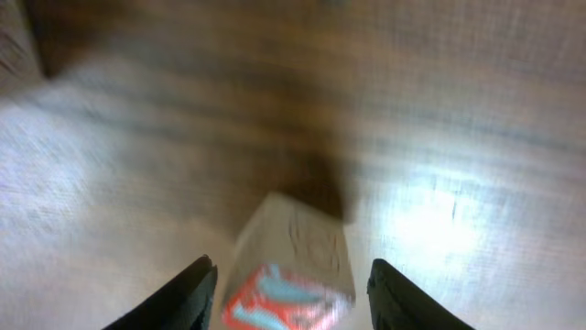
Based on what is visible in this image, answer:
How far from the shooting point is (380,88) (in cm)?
8.3

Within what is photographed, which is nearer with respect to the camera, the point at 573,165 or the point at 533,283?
the point at 573,165

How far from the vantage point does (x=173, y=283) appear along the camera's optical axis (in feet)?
0.240

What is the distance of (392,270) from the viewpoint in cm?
8.2

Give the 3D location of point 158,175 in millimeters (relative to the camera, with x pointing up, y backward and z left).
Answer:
(-4, -99, 44)

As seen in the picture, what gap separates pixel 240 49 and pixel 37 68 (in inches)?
2.30

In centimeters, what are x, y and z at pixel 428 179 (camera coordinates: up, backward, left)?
(-0.5, -9.7, -4.5)

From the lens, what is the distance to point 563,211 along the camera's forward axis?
0.332ft

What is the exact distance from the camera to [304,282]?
0.259 feet

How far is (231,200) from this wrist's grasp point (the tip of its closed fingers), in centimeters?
3.1

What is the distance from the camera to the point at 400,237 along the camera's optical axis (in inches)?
4.27

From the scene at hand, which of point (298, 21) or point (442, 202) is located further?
point (442, 202)

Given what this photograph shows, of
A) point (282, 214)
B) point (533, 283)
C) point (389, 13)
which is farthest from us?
point (533, 283)

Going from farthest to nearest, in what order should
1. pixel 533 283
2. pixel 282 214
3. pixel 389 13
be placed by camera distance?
pixel 533 283 > pixel 282 214 > pixel 389 13

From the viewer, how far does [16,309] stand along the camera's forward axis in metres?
0.135

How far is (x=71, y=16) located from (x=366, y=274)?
0.416 feet

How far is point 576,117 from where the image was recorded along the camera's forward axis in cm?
8.6

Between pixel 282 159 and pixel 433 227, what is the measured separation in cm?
6.0

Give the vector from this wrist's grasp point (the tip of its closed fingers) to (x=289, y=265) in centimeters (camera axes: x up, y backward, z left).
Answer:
(0.7, 1.4, 0.0)

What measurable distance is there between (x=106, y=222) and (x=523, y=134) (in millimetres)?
143

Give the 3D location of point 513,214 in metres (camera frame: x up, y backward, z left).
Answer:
(-0.018, -0.103, -0.078)

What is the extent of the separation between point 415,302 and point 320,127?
0.051 m

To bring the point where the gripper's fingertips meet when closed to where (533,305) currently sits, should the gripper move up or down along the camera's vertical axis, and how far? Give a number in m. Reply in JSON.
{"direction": "down", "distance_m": 0.025}

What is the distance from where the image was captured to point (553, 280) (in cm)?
11.6

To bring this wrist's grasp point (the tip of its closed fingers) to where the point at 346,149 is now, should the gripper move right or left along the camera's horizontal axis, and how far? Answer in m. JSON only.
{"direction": "right", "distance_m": 0.018}

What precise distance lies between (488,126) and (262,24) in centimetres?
7.2

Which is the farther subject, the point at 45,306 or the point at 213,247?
the point at 45,306
